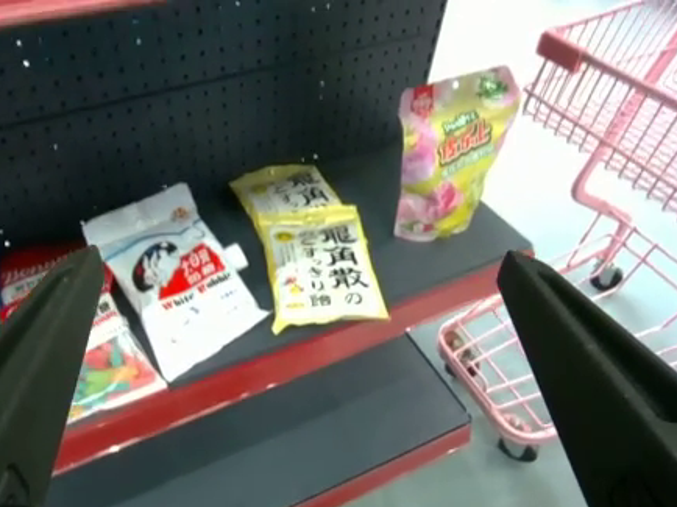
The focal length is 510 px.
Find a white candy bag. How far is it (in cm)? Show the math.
Position in the image: (192, 301)
Opposite edges: (130, 300), (219, 245)
Apparent span = √((219 - 130)² + (300 - 245)²) = 105 px
Real span ≈ 12.0 cm
Depth = focal length × real span / apparent span = 510 × 12.0 / 105 = 58.3 cm
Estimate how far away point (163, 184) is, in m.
0.701
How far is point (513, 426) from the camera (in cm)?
93.5
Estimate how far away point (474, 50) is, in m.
2.483
